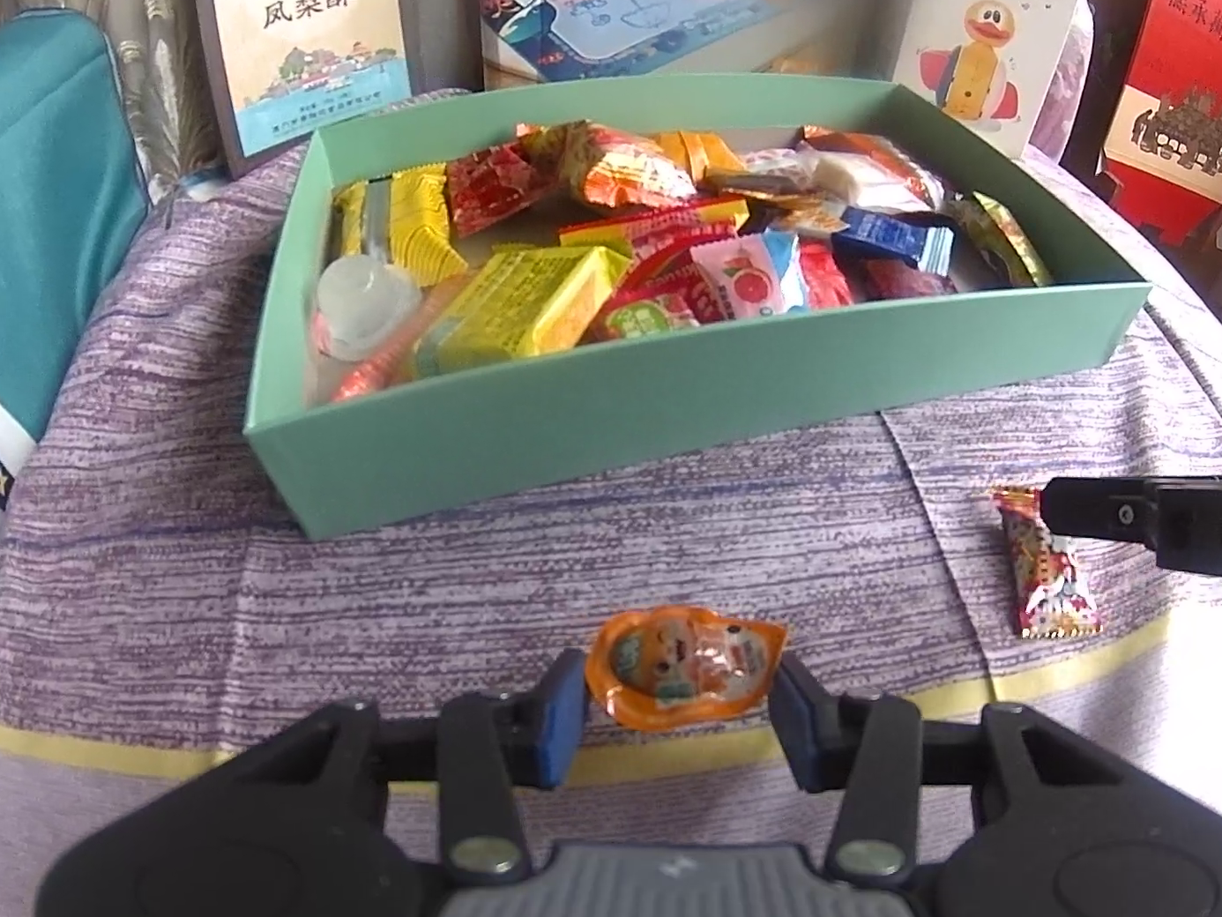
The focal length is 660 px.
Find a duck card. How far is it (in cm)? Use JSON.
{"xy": [987, 47], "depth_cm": 38.0}
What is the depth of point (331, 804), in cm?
6.3
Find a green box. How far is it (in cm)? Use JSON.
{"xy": [580, 434], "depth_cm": 20.5}
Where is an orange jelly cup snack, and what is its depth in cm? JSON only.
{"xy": [683, 663], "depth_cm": 14.7}
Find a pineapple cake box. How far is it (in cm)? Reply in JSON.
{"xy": [309, 37], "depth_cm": 32.7}
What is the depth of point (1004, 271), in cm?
30.7
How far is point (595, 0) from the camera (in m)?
0.38
